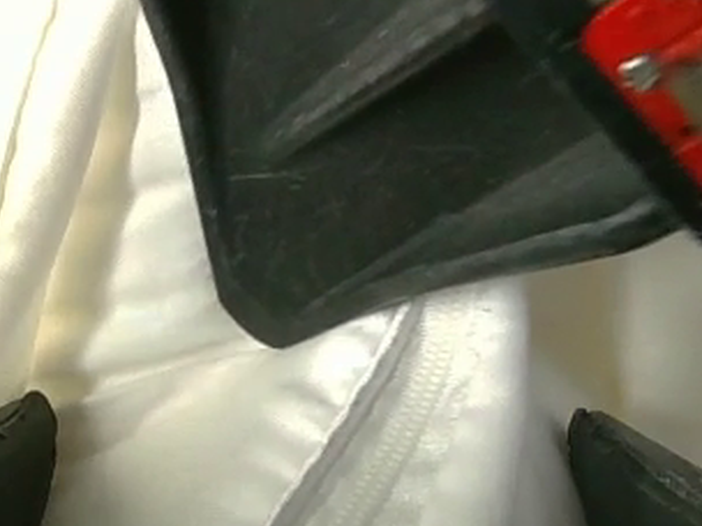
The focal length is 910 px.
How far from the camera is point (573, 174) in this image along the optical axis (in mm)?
84

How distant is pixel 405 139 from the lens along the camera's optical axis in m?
0.095

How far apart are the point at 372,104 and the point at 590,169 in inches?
0.93

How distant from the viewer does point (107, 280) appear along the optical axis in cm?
14.1

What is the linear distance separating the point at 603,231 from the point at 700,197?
18 mm

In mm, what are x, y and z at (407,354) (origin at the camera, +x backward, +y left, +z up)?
(-121, -8, -12)

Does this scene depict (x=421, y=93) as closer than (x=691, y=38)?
No

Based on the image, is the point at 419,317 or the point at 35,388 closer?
the point at 419,317

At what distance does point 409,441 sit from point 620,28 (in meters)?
0.074

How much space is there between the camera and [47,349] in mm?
143

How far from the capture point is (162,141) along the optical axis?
0.438ft

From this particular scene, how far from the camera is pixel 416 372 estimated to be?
0.121m

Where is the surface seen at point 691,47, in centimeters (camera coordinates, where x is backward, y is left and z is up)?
(-5.6, -2.1, 1.3)

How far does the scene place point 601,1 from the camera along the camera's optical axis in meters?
0.057

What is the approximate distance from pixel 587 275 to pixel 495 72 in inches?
2.61

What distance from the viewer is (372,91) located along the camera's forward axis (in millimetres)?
89

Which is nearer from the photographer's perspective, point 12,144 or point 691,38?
point 691,38

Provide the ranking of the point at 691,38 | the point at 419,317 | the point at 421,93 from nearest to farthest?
the point at 691,38
the point at 421,93
the point at 419,317

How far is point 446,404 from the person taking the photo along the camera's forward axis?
12.1 centimetres

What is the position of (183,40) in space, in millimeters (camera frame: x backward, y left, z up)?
(-99, 18, 24)

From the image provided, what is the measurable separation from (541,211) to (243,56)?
0.036 meters

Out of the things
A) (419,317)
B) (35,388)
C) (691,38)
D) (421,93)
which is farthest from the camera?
(35,388)

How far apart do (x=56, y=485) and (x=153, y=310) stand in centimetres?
3.2
